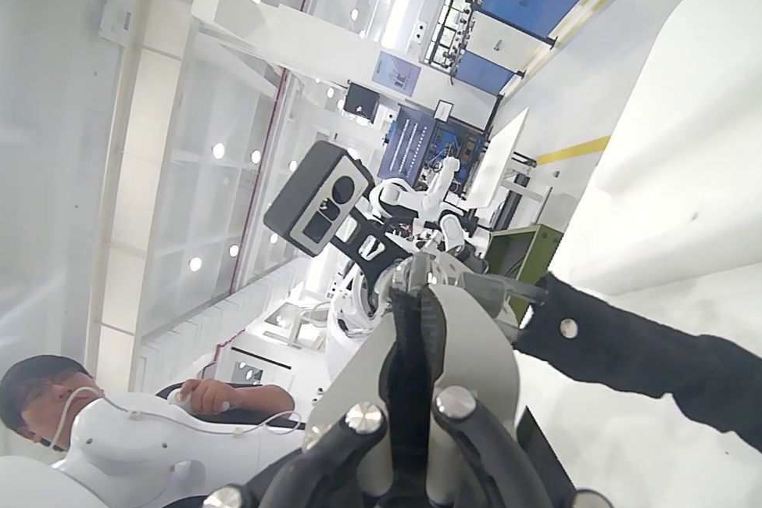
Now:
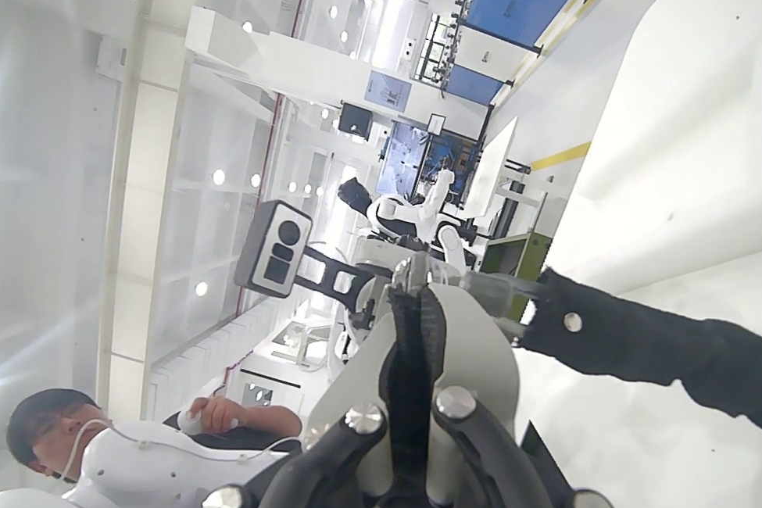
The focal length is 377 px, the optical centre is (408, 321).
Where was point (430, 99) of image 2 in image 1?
[438, 85]
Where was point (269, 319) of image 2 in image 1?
[263, 298]
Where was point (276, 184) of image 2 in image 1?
[276, 161]
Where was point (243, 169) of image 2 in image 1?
[244, 144]
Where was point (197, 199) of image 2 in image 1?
[195, 172]
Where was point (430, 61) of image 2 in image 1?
[440, 46]
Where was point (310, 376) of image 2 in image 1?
[301, 358]
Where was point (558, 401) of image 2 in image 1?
[561, 396]
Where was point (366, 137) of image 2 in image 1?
[371, 120]
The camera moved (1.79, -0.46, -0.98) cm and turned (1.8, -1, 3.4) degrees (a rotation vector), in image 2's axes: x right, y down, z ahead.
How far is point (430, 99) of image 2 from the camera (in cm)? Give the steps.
Same point in image 1: (438, 85)
Lens distortion: small
Without the rotation = (438, 85) rotated by (-1.8, 1, -3.4) degrees = (431, 99)
Shift in x = 431 - 430 = 1 px, too small to triangulate
Depth ≈ 522.7 cm
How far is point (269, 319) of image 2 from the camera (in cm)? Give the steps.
Same point in image 1: (263, 298)
Lens distortion: small
Without the rotation = (263, 298) rotated by (-1.8, 1, -3.4) degrees = (270, 318)
Shift in x = 270 - 269 = 1 px, too small to triangulate
Depth ≈ 592.8 cm
